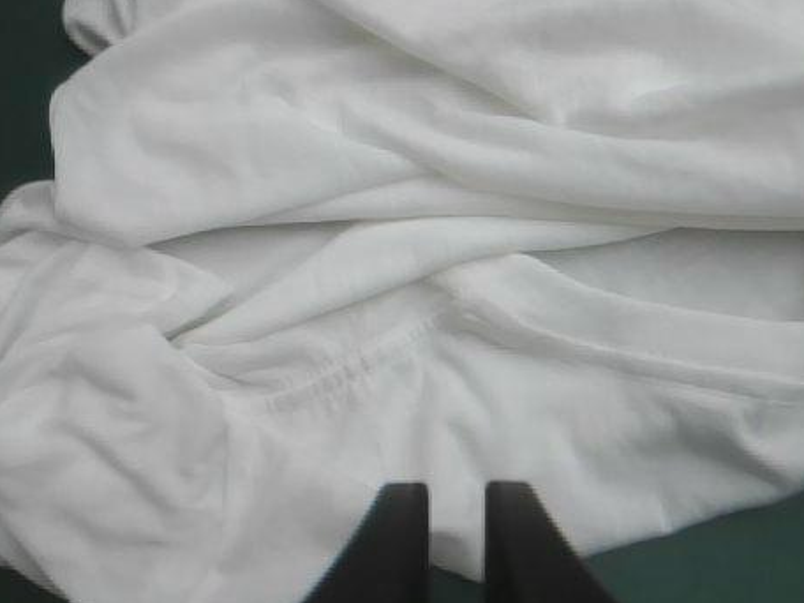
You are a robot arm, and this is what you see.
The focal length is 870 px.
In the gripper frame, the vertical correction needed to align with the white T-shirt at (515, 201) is 0.5 cm up.
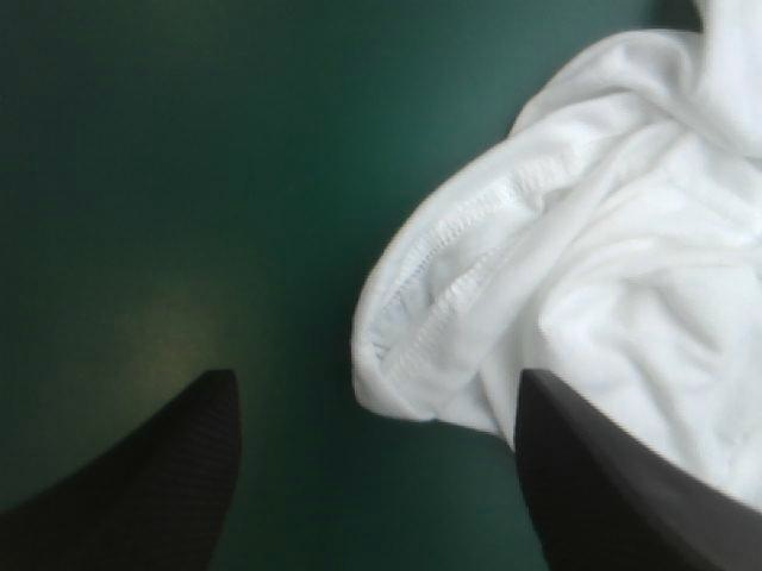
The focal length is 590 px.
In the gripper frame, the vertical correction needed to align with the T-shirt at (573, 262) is 1.4 cm up.
